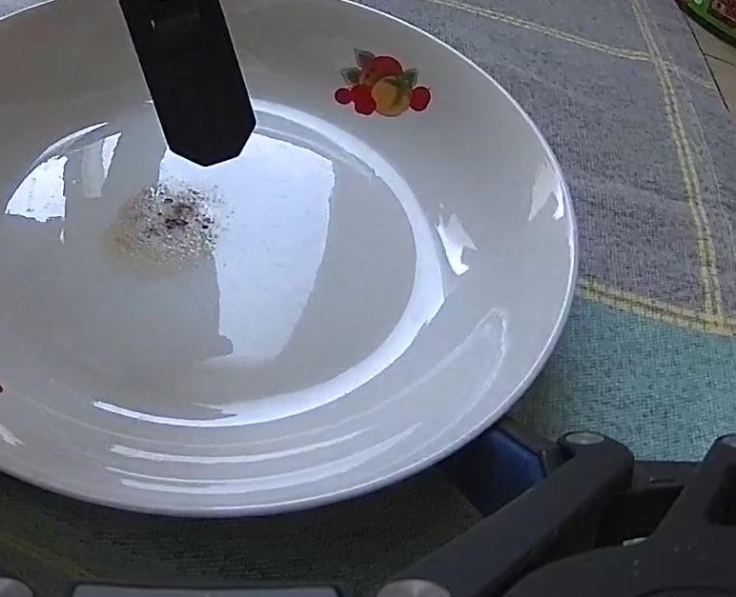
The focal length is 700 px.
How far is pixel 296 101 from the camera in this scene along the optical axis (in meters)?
0.219

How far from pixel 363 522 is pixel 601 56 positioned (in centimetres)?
24.3

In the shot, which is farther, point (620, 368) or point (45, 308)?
point (620, 368)

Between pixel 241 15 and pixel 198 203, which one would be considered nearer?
pixel 198 203

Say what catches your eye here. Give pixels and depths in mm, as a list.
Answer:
- plate (422, 299): 177 mm
- grey checked cloth (594, 32): 313 mm

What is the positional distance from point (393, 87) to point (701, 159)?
0.433ft

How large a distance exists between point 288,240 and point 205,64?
0.216 ft

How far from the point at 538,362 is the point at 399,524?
45 mm

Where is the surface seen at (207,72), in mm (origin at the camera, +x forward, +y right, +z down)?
(127, -30, -43)

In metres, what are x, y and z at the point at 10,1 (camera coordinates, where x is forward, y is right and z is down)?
(0.251, -0.146, -0.125)

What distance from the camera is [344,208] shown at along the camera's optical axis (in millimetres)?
194

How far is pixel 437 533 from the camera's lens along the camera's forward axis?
0.479ft

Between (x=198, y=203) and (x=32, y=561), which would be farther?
(x=198, y=203)

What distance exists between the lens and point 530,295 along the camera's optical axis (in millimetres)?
150

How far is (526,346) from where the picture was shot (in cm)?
13.6

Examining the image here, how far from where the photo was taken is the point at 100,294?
0.162 m

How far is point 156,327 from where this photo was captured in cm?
16.0

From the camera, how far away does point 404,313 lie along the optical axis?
17.5 centimetres
